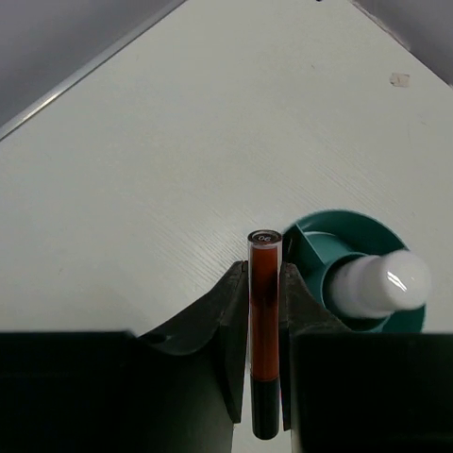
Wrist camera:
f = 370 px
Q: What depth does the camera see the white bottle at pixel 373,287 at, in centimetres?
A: 23.1 centimetres
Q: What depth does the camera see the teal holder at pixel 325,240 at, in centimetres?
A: 39.4 centimetres
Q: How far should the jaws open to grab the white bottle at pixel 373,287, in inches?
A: 1.6 inches
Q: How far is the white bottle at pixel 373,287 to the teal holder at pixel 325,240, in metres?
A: 0.165 metres
